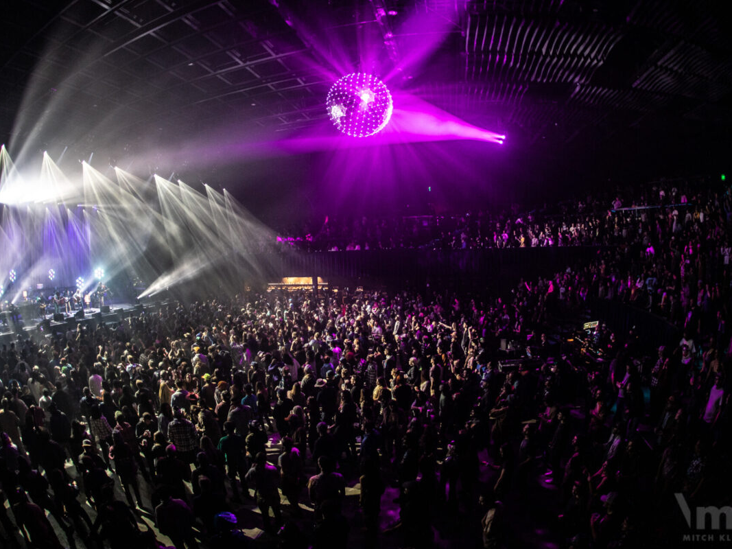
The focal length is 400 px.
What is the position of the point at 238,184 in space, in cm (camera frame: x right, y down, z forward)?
(-757, -535, 2330)

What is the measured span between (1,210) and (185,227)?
843 cm

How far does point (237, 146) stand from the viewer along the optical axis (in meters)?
19.9

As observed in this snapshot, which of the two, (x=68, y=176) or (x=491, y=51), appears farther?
(x=68, y=176)

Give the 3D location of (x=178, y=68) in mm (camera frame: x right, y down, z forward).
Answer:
(-5515, -6023, 11476)

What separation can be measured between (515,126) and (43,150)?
1933 cm

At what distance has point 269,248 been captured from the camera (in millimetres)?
20874

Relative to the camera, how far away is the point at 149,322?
13674 mm

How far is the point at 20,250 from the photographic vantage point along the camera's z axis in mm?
19134

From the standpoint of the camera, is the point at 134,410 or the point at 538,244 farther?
the point at 538,244

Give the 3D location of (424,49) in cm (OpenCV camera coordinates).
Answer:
(149, -576, 1022)

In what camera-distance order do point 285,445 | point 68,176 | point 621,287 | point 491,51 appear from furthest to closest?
point 68,176 → point 621,287 → point 491,51 → point 285,445

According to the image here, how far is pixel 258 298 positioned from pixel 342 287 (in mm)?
4095

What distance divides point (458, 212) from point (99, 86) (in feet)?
51.8

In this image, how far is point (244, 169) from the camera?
2308 centimetres

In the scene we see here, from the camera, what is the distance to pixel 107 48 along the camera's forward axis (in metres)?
9.81

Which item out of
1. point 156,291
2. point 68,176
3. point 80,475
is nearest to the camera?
point 80,475

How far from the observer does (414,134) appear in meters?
18.6

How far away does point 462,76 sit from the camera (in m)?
11.4

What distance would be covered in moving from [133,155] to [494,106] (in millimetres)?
15890

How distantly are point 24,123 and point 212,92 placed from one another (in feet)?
21.4

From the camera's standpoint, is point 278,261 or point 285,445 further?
point 278,261

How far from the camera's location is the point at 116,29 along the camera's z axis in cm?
921
